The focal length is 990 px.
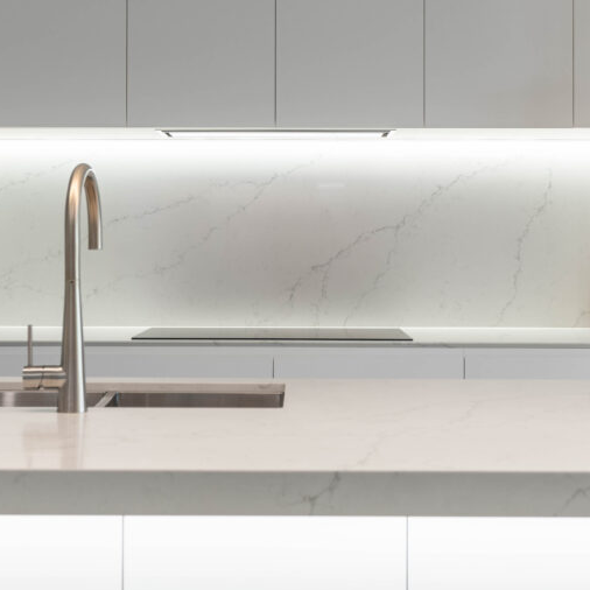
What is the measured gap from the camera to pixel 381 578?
141 centimetres

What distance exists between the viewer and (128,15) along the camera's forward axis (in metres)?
3.19

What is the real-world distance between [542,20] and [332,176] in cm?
95

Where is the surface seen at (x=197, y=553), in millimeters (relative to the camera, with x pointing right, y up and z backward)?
(-136, -360, -1406)

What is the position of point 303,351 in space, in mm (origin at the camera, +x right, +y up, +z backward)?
(27, -174, -3078)

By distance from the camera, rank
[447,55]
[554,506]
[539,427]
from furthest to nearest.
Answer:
[447,55] → [539,427] → [554,506]

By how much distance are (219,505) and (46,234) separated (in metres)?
2.68

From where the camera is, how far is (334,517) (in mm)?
1367

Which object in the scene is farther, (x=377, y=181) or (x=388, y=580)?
(x=377, y=181)

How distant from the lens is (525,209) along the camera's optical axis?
12.1 feet

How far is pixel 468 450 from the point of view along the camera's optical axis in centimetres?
132

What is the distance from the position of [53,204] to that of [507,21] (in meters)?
1.78

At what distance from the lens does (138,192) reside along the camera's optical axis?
3.70 meters

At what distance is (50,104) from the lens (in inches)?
127

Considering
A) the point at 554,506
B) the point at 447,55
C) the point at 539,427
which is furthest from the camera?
the point at 447,55

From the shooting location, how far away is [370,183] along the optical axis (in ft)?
12.1

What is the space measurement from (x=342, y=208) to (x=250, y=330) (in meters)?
0.59

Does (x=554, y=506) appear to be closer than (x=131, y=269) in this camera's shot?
Yes

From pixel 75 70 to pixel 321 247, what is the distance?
1.11 meters

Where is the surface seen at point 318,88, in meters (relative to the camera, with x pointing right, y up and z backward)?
(0.08, 0.68, -3.20)

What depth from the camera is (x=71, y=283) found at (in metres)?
1.60

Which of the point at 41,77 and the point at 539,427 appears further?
the point at 41,77

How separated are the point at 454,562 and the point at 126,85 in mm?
2229
